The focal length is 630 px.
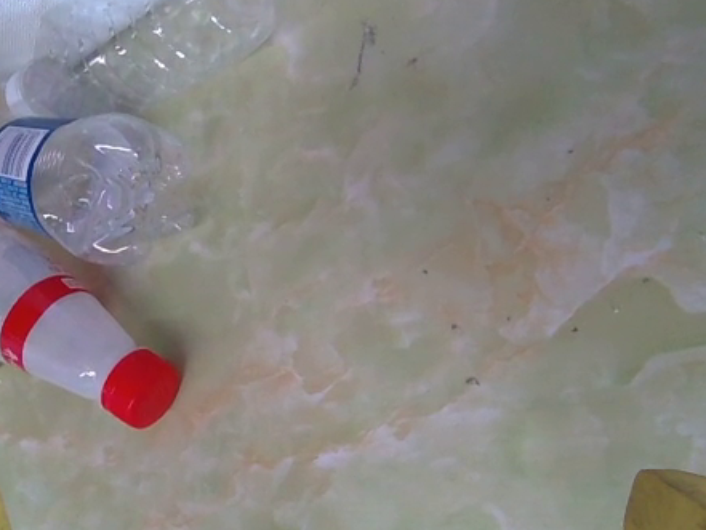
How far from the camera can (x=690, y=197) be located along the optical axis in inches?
7.65

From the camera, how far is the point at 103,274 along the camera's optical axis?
0.988 ft

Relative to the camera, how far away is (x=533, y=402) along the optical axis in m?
0.205

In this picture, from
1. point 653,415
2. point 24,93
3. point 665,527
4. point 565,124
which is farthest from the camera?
point 24,93

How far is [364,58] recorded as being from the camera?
25.2 centimetres

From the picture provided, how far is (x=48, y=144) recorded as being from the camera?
24.8 centimetres

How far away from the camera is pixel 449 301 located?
8.76 inches

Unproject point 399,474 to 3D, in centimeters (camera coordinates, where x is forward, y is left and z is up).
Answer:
(22.1, -1.6, -7.4)

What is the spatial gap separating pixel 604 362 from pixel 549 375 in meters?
0.017

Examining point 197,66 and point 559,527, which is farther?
point 197,66

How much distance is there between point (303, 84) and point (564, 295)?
137mm

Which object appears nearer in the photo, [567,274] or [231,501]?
[567,274]

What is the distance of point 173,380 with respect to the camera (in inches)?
10.33

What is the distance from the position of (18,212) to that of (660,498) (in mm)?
260

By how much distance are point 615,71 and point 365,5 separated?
10.2 centimetres

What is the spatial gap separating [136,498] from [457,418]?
153 mm

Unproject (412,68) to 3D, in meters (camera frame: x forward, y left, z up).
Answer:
(0.242, -0.022, 0.076)

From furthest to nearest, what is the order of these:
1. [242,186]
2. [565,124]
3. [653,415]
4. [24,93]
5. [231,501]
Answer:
1. [24,93]
2. [242,186]
3. [231,501]
4. [565,124]
5. [653,415]

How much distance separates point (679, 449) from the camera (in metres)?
0.186

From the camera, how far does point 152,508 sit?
26.7 centimetres

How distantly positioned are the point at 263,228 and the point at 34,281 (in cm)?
10.8

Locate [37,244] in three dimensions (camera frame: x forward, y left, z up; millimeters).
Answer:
(319, 168, 11)

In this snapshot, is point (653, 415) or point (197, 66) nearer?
point (653, 415)
